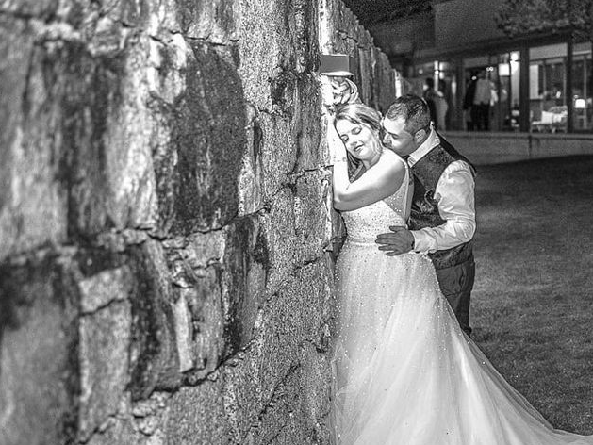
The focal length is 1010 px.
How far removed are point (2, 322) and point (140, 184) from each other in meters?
0.52

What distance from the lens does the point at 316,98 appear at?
3.81 m

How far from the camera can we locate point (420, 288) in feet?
14.2

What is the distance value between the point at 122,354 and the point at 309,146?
2007mm

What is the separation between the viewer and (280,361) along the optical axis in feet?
10.1

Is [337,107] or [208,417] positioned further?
[337,107]

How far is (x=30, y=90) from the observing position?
4.62ft

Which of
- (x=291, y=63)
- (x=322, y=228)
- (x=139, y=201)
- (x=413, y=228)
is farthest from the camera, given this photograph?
(x=413, y=228)

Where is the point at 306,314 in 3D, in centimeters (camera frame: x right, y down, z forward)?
(4, 33, 361)

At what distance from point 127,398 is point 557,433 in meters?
3.44

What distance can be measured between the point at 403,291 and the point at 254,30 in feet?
6.14

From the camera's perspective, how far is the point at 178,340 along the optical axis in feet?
6.66

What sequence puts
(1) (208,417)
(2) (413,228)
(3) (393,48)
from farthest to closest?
1. (3) (393,48)
2. (2) (413,228)
3. (1) (208,417)

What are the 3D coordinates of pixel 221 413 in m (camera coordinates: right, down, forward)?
(-0.17, 0.44, 2.34)

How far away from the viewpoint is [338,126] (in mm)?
4047

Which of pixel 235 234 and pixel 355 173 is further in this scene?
pixel 355 173

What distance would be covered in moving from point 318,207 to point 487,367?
1.27m

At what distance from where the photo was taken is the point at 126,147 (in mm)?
1758

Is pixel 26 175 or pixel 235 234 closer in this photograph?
pixel 26 175

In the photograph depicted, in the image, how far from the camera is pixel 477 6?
26023 millimetres

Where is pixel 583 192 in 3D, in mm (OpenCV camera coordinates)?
(4639, -481, 16362)

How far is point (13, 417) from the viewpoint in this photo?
140 centimetres

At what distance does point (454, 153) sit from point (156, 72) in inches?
126
